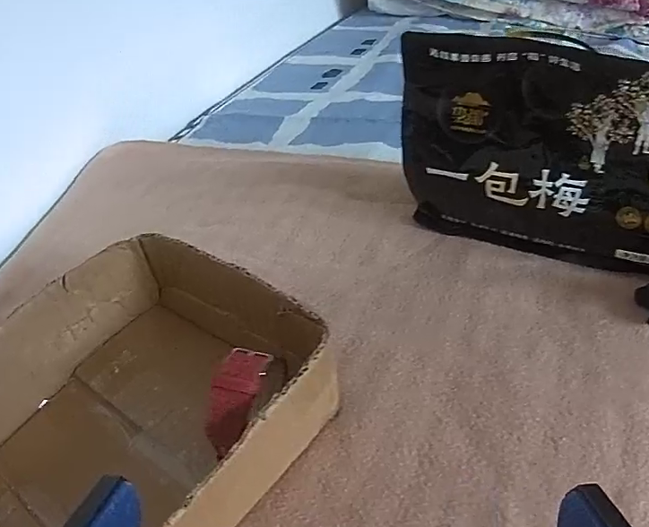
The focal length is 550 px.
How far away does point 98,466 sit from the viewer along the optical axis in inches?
10.80

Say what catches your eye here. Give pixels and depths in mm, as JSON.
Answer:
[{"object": "open cardboard box", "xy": [304, 411], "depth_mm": 255}, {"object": "pink watch strap", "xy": [237, 394], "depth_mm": 236}, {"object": "black printed bag", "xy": [573, 151], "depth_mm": 328}]

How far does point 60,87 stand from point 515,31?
2.398ft

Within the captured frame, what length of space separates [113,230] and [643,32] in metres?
0.922

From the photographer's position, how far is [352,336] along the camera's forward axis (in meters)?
0.338

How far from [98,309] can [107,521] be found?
0.274 metres

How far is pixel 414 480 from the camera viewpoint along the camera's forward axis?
0.256 m

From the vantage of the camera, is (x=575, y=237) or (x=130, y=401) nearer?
(x=130, y=401)

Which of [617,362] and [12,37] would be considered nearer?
[617,362]

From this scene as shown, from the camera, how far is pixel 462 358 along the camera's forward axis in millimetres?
315

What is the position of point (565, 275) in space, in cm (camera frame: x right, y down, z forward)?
(16.7, 0.6, 35.9)

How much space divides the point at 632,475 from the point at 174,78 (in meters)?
0.645

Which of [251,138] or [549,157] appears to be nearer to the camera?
[549,157]

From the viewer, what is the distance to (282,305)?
0.928 feet

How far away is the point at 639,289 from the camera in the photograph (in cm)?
32.0

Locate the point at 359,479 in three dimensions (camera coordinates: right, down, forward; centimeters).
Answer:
(1.7, 10.8, 26.1)

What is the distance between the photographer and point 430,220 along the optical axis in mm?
417

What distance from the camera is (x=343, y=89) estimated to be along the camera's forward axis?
705 millimetres
